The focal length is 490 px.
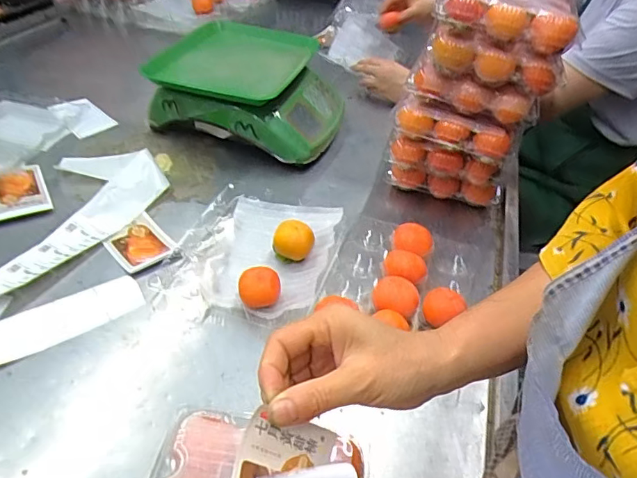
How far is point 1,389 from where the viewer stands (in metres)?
0.47

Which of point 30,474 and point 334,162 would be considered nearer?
point 30,474

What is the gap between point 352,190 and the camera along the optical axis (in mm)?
743

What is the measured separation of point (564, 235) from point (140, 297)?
0.44 metres

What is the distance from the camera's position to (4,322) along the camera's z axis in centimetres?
52.5

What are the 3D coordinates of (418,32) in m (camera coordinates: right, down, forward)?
(0.219, -0.455, 1.083)

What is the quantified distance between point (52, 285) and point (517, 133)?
60.4 cm

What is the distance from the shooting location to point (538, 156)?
37.87 inches

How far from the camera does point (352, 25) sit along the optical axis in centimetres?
113.6

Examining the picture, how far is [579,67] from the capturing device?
2.422 feet

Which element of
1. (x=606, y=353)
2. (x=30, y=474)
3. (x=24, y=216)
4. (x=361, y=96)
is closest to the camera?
(x=606, y=353)

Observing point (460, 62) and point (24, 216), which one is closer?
point (460, 62)

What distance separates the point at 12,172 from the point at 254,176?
35.7 centimetres

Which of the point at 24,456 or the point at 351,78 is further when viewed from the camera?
the point at 351,78

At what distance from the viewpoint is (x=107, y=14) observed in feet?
4.57

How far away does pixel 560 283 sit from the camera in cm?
24.6

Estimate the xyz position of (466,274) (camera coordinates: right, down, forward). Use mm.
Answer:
(186, 45, 616)

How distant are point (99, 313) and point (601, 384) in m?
0.49

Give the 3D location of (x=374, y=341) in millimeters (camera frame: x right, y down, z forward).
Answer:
(34, 62, 297)

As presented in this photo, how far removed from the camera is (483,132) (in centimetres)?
63.2

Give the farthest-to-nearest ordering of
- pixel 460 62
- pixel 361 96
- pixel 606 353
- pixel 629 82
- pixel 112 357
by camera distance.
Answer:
1. pixel 361 96
2. pixel 629 82
3. pixel 460 62
4. pixel 112 357
5. pixel 606 353

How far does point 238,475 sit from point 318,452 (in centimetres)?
5.2

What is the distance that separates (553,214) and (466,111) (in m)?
0.45
